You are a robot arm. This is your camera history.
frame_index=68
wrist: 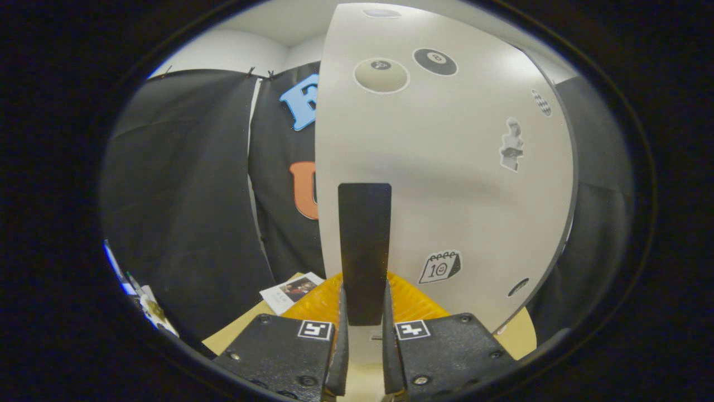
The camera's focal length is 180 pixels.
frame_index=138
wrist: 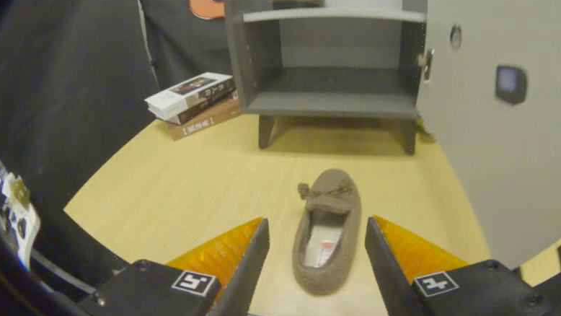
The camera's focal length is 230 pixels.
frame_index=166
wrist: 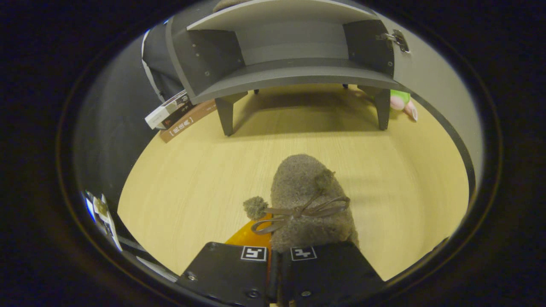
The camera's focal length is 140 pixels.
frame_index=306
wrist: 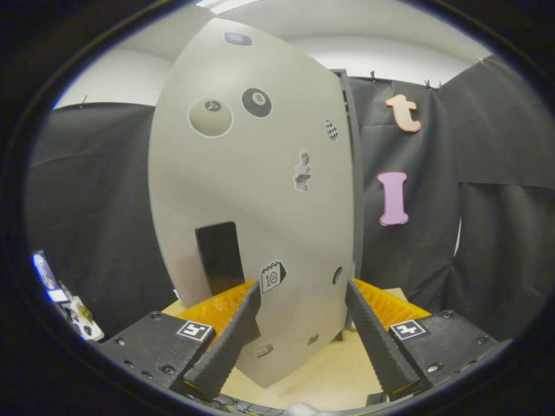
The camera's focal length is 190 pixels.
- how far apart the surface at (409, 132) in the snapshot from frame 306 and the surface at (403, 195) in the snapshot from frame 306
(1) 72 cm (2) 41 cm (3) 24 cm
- (2)
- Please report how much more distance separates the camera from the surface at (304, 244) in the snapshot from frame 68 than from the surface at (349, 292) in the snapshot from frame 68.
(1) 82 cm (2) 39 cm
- (1)
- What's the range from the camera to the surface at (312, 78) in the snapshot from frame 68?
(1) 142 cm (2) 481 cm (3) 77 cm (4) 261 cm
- (3)
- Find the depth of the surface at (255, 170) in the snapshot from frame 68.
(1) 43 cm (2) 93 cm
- (2)
